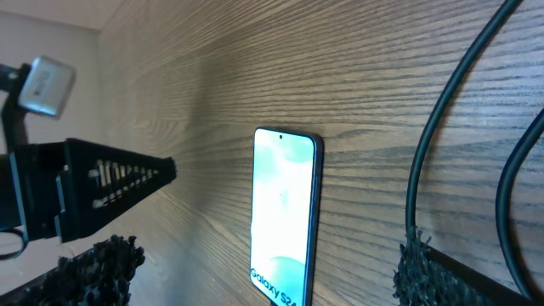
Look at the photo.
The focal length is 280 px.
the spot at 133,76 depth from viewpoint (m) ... 0.576
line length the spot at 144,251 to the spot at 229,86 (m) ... 0.484
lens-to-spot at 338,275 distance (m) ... 0.201
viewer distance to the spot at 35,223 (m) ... 0.177
